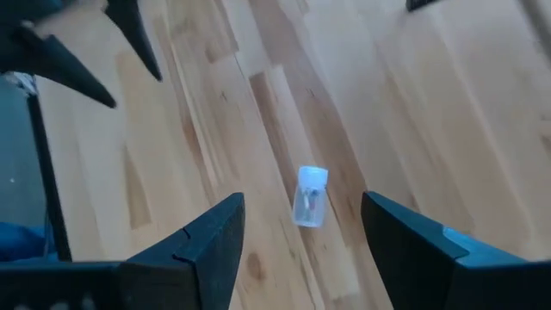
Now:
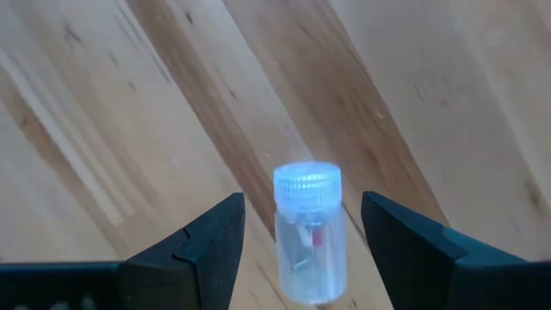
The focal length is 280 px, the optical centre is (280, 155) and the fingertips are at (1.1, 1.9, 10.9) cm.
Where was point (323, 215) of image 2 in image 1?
[316, 191]
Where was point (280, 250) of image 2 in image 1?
[293, 210]
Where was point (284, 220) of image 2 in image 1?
[300, 190]
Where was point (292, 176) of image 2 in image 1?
[307, 170]
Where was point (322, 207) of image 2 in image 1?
[316, 187]
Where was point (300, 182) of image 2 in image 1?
[310, 172]
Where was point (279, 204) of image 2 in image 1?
[299, 181]
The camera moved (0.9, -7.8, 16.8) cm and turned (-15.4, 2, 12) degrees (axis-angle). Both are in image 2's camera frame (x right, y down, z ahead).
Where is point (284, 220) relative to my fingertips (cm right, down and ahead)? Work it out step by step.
Same point in image 1: (300, 190)
Lens distortion: small
Without the rotation = (300, 190) rotated by (15.4, -2, -12) degrees = (289, 111)
Disparity in y = 111 - 220 = -109 px
Pixels from centre = 111 - 155 = -44 px
Depth = (focal length * move down - pixels from centre * move ahead) / disparity = (280 * (-7.8) - (-44) * 16.8) / (-109) = (-2184 - (-739.2)) / (-109) = -1444.8 / (-109) = 13.3 cm
Right of the camera = (x - centre x) * depth / focal length = (284 - 280) * 13.3 / 280 = 0.2 cm
Down from the camera = (y - centre y) * depth / focal length = (220 - 155) * 13.3 / 280 = 3.1 cm
From the fingertips = (right, down, depth) - fingertips = (0.2, 3.1, 13.3) - (1.1, 1.9, 10.9) = (-0.9, 1.2, 2.4) cm
Between the fingers? no
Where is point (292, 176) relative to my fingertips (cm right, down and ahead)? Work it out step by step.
Same point in image 1: (307, 170)
Lens distortion: small
Without the rotation = (307, 170) rotated by (15.4, -2, -12) degrees = (292, 89)
Disparity in y = 89 - 176 = -87 px
Pixels from centre = 89 - 155 = -66 px
Depth = (focal length * move down - pixels from centre * move ahead) / disparity = (280 * (-7.8) - (-66) * 16.8) / (-87) = (-2184 - (-1108.8)) / (-87) = -1075.2 / (-87) = 12.4 cm
Right of the camera = (x - centre x) * depth / focal length = (292 - 280) * 12.4 / 280 = 0.5 cm
Down from the camera = (y - centre y) * depth / focal length = (176 - 155) * 12.4 / 280 = 0.9 cm
From the fingertips = (right, down, depth) - fingertips = (0.5, 0.9, 12.4) - (1.1, 1.9, 10.9) = (-0.6, -1.0, 1.5) cm
Between the fingers? no
